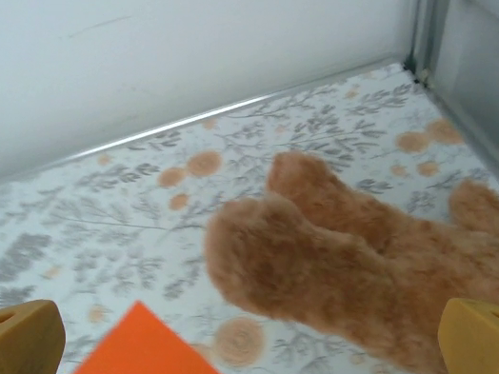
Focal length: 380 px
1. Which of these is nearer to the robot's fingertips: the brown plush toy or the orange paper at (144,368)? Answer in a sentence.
Of the brown plush toy and the orange paper, the manipulator's fingertips sit nearer to the brown plush toy.
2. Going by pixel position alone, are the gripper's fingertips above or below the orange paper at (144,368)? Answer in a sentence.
The gripper's fingertips appear above the orange paper at (144,368) in the shot.
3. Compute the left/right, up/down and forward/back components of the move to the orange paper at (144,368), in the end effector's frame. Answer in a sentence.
Measured from the fingertips in the end effector's frame, the orange paper at (144,368) lies 8.5 cm left, 19.3 cm down and 13.2 cm forward.
